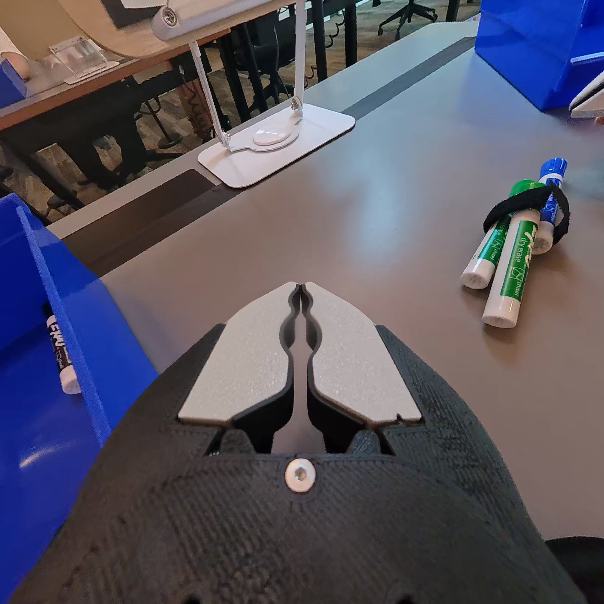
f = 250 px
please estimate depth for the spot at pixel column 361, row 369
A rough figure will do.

Around 8 centimetres.

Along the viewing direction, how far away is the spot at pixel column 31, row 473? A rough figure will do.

18 centimetres, roughly.

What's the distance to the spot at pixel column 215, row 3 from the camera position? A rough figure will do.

It's 24 centimetres away.

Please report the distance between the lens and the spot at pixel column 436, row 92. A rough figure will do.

Roughly 40 centimetres.

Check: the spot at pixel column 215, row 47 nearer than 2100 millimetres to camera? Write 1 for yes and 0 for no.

0

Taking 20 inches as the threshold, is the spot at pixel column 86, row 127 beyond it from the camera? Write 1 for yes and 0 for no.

1

